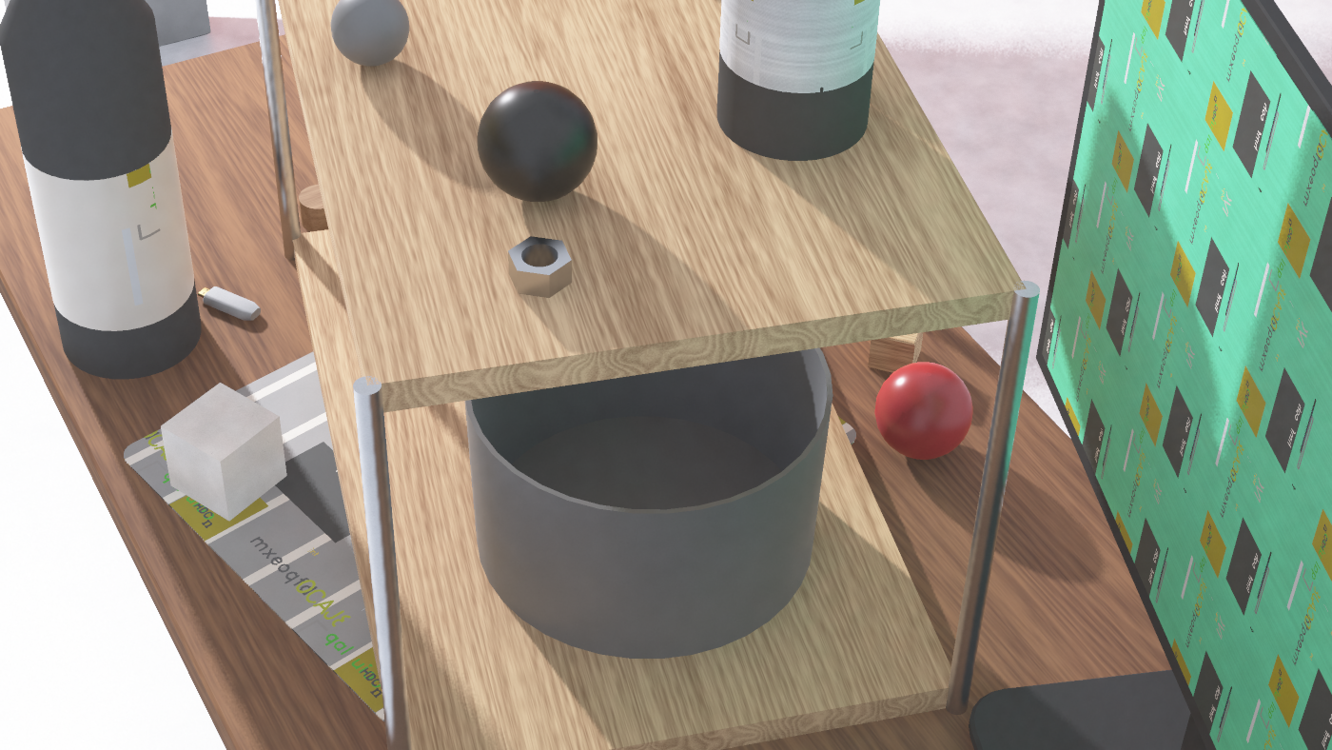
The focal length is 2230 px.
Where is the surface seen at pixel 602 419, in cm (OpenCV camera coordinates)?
(-3.8, 2.7, 134.9)

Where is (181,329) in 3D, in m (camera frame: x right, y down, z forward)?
(-0.305, -0.028, 1.399)

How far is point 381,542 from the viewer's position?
3.331 feet

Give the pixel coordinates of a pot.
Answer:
(653,463)

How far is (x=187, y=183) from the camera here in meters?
1.552

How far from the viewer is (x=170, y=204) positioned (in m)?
1.343

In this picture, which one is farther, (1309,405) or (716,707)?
(716,707)

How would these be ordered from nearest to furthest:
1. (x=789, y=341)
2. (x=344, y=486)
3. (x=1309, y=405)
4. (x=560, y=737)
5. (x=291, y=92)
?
(x=1309, y=405) → (x=789, y=341) → (x=560, y=737) → (x=344, y=486) → (x=291, y=92)

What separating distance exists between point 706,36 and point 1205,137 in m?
0.286

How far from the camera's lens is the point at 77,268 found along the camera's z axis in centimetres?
134.1

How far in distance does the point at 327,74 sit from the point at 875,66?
0.282 meters

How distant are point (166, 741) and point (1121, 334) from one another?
1.152 m

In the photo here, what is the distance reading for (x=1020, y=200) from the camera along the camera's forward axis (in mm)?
2631

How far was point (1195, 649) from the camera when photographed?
1.076m

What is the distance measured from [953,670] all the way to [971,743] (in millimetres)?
42

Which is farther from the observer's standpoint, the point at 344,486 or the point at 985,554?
the point at 344,486

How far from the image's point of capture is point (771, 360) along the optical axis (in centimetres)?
128.3

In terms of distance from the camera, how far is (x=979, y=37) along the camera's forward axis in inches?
113.85
